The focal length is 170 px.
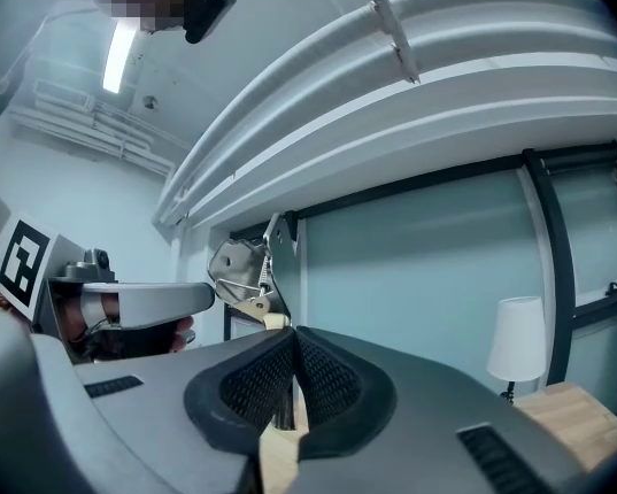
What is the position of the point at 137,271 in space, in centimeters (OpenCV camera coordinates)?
(-225.2, 34.3, 167.5)

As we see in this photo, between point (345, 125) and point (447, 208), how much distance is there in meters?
0.74

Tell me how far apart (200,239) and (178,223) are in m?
0.53

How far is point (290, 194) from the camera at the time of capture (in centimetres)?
115.1

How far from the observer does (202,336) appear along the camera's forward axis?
1.50 meters

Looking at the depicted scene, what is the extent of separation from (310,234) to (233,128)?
919mm

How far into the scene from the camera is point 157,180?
1990 millimetres

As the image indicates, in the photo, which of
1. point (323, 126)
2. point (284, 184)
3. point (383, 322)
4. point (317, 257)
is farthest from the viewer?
point (317, 257)

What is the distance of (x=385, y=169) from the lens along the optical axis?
0.88 metres

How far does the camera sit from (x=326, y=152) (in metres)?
1.00

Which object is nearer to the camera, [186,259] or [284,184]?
[284,184]

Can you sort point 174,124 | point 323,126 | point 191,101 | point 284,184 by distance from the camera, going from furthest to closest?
point 174,124, point 191,101, point 284,184, point 323,126

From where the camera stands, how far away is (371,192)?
1088 millimetres

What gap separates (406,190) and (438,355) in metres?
0.97

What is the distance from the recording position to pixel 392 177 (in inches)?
37.63

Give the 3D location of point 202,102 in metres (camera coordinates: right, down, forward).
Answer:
(-1.258, -1.769, 1.510)

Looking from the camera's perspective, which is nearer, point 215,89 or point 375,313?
point 375,313

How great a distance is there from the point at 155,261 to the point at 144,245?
0.912 feet

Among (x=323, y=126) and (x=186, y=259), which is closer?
(x=323, y=126)

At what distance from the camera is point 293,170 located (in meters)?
1.12

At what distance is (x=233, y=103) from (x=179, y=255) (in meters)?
2.04

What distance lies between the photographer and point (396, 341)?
2.918ft

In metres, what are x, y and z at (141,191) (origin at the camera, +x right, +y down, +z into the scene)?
(-2.381, -0.802, 1.793)
